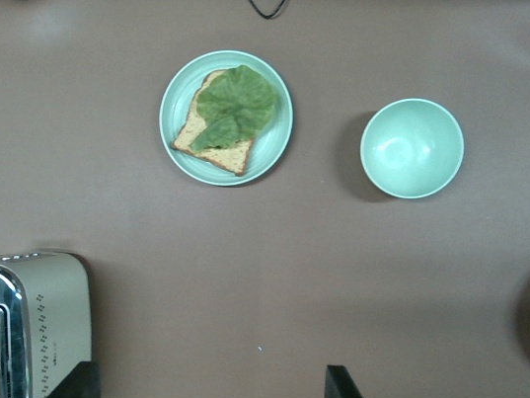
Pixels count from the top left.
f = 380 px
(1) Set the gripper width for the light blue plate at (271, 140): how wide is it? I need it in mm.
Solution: 199mm.
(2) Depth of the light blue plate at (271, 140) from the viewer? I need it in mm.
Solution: 575mm.
